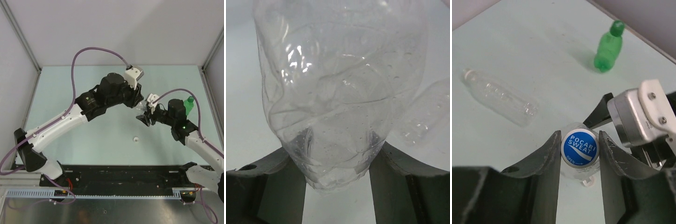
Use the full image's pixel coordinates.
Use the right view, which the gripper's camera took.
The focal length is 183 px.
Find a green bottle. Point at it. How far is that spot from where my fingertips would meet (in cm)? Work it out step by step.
Where the fingertips would meet: pixel (581, 135), depth ≈ 14.9 cm
Green bottle: pixel (609, 46), depth ≈ 45.4 cm
Ahead = object depth - fingertip depth = 45.4 - 14.9 = 30.5 cm
Right of the fingertips ≈ 6.7 cm
Down from the fingertips ≈ -18.4 cm
Total distance = √(ahead² + right² + down²) = √(30.5² + 6.7² + (-18.4)²) = 36.2 cm
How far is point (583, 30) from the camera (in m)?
0.589
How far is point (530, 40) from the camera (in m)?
0.550
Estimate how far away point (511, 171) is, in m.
0.070
